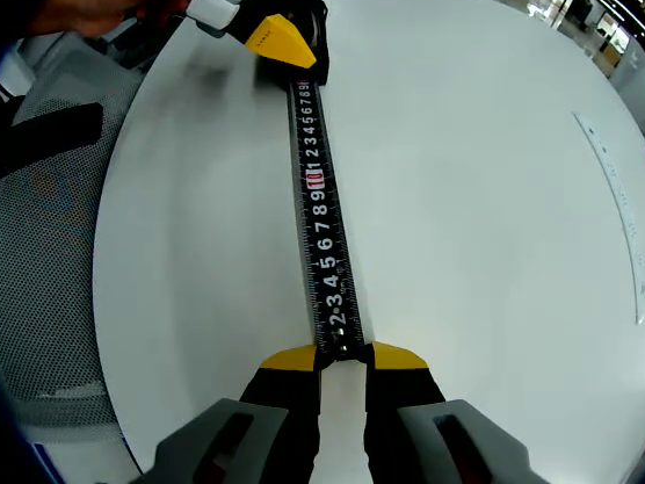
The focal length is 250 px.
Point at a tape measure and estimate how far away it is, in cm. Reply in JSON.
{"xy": [330, 281], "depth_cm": 11.4}
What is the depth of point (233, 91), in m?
0.186
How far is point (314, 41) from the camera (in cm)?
15.1
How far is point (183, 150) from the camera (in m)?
0.167
